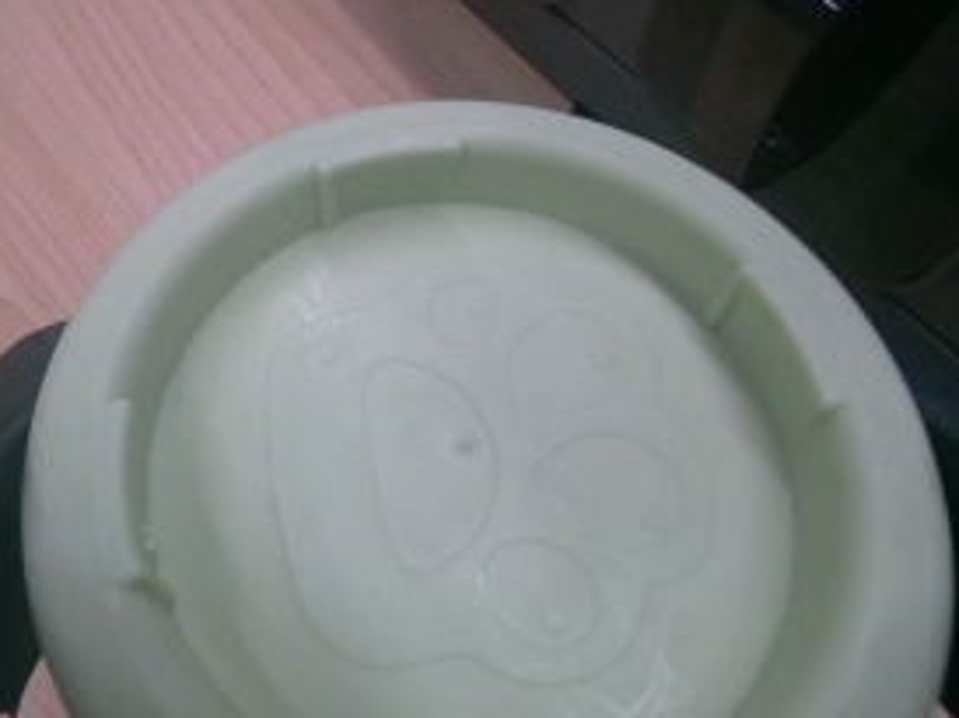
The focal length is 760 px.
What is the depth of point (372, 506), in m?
0.07
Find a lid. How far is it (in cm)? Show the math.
Position in the image: (481, 457)
Edges: (40, 409), (915, 409)
Size in pixels = 915 − 40 = 875 px
Real size ≈ 7.5 cm
Distance = focal length × real size / size in pixels = 760 × 7.5 / 875 = 6.5 cm
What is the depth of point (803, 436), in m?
0.07
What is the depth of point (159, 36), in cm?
24.5
